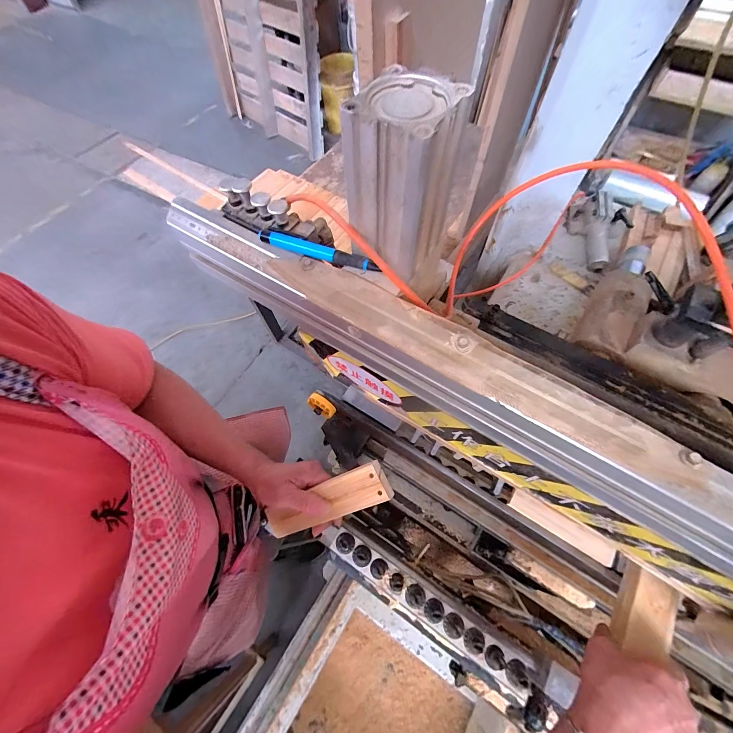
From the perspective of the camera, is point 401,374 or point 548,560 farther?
point 548,560

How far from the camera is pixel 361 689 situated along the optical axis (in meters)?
1.031

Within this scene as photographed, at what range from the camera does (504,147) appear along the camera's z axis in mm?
923

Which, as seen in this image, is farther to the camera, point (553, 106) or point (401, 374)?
point (553, 106)

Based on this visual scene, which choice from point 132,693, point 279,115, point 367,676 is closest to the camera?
point 132,693

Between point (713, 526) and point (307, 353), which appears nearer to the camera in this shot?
point (713, 526)

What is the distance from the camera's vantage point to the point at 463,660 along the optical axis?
484 millimetres

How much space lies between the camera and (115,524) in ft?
0.772

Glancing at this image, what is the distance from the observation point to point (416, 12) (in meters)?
0.394

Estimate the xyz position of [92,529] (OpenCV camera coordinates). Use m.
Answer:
(-0.183, 0.109, 0.218)

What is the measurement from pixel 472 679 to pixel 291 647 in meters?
0.644

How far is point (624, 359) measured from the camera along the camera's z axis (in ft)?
1.538

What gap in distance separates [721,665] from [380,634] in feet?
2.959

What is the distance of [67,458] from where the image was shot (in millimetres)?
213

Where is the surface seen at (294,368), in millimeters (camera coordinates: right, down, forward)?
(-337, 10, 1530)

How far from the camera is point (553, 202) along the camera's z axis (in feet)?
2.113

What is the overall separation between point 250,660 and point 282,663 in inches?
3.53

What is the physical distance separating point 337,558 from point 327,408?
0.244m

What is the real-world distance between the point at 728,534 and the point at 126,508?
16.89 inches

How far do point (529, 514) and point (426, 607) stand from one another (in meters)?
0.214

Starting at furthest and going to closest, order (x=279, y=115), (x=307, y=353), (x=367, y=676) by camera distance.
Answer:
(x=279, y=115)
(x=307, y=353)
(x=367, y=676)

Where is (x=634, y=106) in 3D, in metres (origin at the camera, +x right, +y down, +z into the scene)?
(1.503, -1.460, 1.831)

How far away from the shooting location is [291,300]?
324 mm
